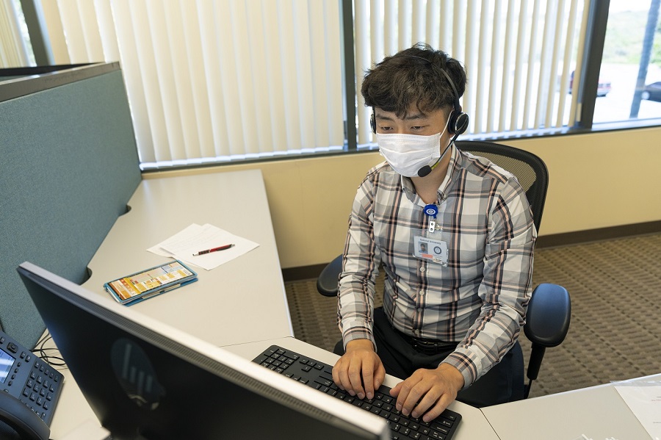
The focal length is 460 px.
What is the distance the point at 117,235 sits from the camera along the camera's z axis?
5.41ft

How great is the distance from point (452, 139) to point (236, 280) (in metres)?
0.70

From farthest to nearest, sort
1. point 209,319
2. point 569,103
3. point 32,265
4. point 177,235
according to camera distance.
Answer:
point 569,103, point 177,235, point 209,319, point 32,265

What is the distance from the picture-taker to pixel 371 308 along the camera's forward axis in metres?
1.19

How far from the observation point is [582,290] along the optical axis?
94.3 inches

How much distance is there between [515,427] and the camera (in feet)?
2.53

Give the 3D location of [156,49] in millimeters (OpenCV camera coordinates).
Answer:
(-806, -791, 2133)

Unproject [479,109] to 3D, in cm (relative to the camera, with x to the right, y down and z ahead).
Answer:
(80, -59, 247)

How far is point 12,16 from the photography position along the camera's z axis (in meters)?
1.99

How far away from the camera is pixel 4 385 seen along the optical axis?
30.5 inches

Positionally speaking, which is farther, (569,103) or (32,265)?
(569,103)

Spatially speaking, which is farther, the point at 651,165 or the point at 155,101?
the point at 651,165

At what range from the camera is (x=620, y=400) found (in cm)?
81

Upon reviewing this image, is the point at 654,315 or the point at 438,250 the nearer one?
the point at 438,250

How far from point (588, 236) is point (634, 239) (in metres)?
0.29

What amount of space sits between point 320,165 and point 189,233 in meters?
0.99

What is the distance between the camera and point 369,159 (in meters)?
2.47

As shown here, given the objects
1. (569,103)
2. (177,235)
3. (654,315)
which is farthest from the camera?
(569,103)

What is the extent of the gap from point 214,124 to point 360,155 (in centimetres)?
77

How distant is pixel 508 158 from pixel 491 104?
4.12 feet

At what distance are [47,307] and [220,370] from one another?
0.32m

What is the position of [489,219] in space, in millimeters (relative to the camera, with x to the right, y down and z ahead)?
(378, -2, 1092)

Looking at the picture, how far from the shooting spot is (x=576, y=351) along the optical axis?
1979 millimetres
